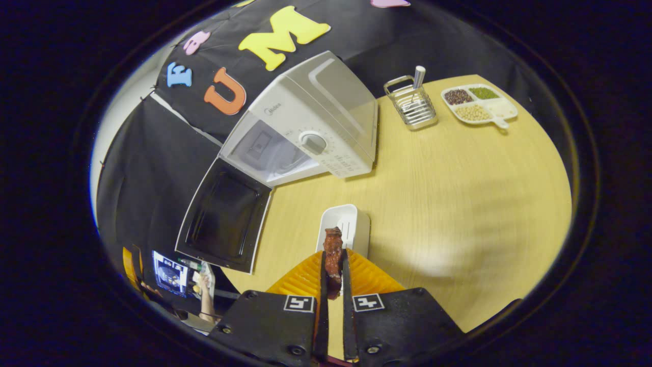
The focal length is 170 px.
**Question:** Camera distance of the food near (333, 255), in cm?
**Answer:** approximately 11.8 centimeters

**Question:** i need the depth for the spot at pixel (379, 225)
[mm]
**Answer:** approximately 251 millimeters

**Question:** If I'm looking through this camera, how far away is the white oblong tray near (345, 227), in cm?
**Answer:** approximately 27.3 centimeters

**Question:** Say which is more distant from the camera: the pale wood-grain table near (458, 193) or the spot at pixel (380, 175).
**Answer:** the spot at pixel (380, 175)

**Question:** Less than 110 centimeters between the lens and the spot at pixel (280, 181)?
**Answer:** yes

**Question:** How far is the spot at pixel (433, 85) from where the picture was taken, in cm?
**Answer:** approximately 32.6 centimeters

